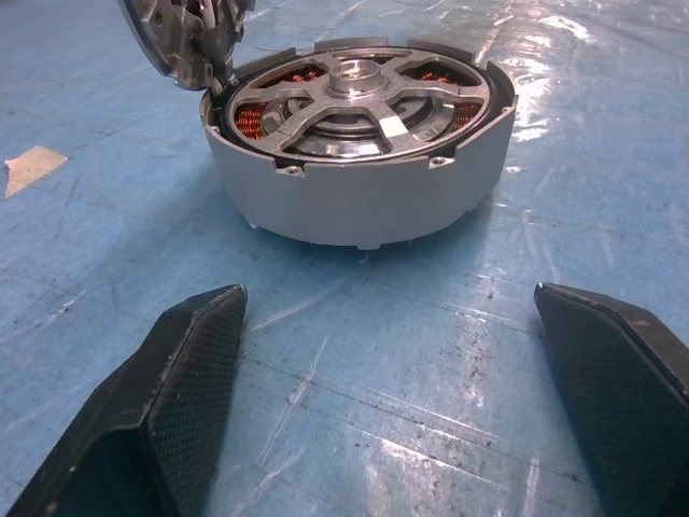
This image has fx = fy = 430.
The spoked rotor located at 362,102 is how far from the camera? Along the camera's viewing axis, the spoked rotor located at 362,102 is 12.2 cm out.
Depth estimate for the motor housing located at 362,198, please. Measured from the camera, the motor housing located at 362,198 is 10.0 cm away.
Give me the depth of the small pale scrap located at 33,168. The depth of the small pale scrap located at 33,168 is 17.1 cm.
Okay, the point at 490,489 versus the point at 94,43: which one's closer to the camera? Of the point at 490,489 and the point at 94,43, the lower depth value goes to the point at 490,489.
